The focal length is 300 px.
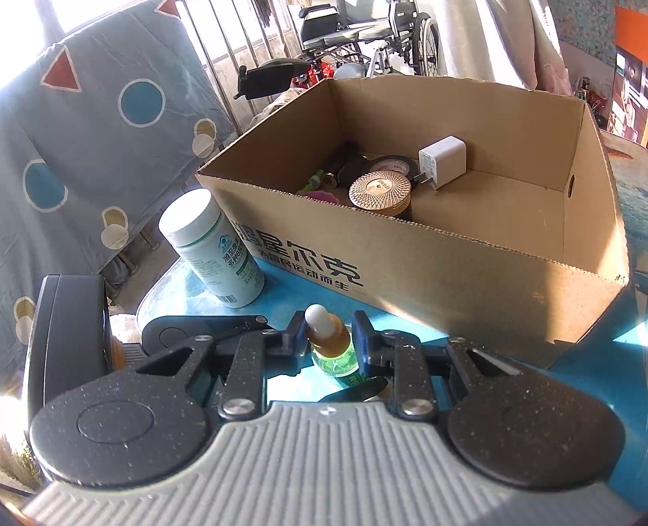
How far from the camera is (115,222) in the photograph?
42.41 inches

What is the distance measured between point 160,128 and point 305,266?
1.27 m

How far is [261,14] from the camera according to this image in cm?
143.4

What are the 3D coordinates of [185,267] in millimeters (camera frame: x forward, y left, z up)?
(361, 183, -25)

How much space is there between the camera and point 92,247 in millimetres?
1004

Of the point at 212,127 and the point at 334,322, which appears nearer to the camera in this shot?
the point at 334,322

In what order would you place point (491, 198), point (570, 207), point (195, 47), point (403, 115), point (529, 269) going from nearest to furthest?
point (529, 269), point (570, 207), point (491, 198), point (403, 115), point (195, 47)

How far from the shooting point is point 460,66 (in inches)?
41.05

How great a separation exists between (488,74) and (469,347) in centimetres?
137.0

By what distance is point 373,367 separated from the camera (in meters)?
0.09

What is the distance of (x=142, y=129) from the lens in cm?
107.5

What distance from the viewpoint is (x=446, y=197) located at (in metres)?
0.32

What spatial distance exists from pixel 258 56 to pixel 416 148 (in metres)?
1.66

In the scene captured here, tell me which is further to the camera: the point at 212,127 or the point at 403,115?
the point at 212,127

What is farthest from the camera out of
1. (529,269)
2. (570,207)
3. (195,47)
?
(195,47)

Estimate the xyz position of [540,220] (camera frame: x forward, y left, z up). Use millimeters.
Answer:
(263, -224, 29)

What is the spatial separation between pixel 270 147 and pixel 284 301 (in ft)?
0.54

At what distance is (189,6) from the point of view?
105.3cm

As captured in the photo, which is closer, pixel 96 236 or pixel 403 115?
pixel 403 115

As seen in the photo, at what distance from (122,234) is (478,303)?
1.38 meters

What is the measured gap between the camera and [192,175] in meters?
1.39

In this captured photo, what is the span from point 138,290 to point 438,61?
1.74 meters

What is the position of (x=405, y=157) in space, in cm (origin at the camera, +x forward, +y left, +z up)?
(36.1, -9.7, 11.4)
